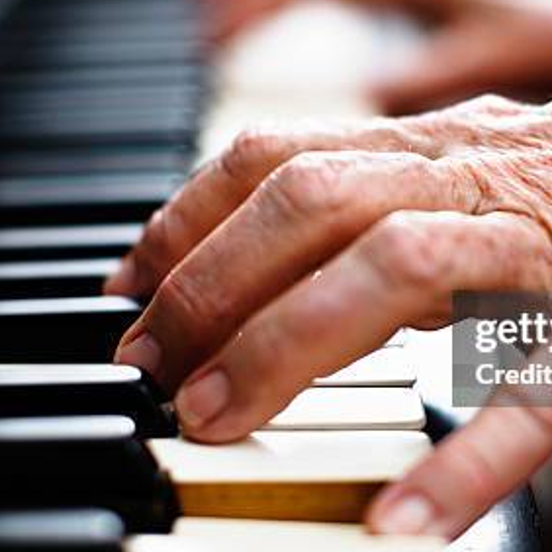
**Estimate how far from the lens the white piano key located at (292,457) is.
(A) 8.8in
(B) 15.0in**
B

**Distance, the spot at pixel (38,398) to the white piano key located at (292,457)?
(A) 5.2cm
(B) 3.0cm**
A

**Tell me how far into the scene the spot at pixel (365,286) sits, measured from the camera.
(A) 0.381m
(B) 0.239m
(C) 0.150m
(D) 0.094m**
A

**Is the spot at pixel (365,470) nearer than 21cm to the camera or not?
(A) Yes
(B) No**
B

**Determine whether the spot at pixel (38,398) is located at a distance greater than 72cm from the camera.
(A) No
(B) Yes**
A

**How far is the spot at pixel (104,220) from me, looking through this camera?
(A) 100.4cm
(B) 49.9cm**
B

